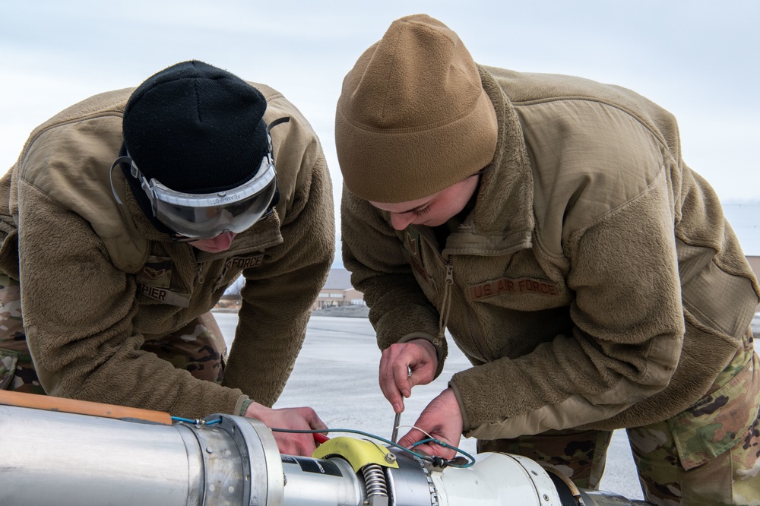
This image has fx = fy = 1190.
Checking: how far is the screwdriver @ (398, 415) from the blue wire @ (393, 444)?
0.18 meters.
Checking: how far is the screwdriver from my camera right now?
1.70 meters.
Give me the depth of the blue wire @ (393, 444).
1.53 meters.
I want to know how far the jacket collar @ (500, 190) is from the camera.
1.59 meters.
